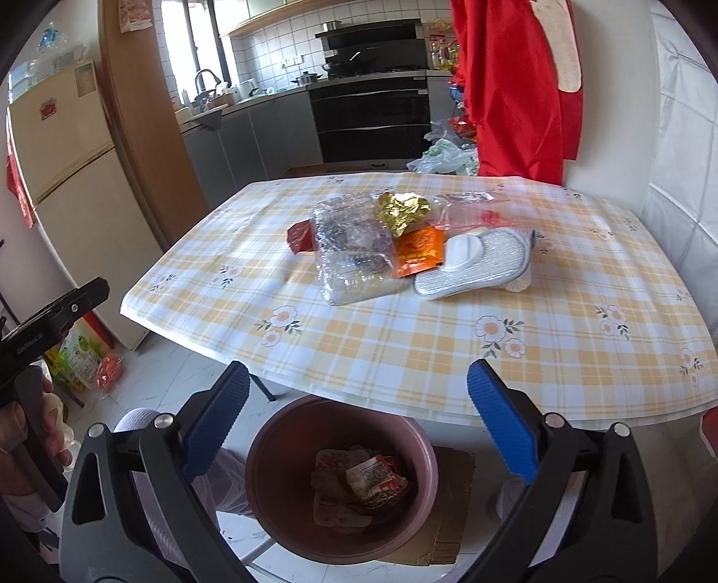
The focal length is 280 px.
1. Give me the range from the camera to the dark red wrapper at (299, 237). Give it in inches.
Around 16.7 inches.
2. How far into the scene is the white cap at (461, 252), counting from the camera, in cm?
Depth: 32.8 centimeters.
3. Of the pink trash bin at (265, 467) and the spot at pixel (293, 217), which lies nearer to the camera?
The pink trash bin at (265, 467) is nearer the lens.
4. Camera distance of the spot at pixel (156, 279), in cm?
Its depth is about 49.7 centimeters.
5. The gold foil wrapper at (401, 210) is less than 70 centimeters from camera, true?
yes
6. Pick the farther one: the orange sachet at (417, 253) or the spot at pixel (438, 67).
The spot at pixel (438, 67) is the more distant one.
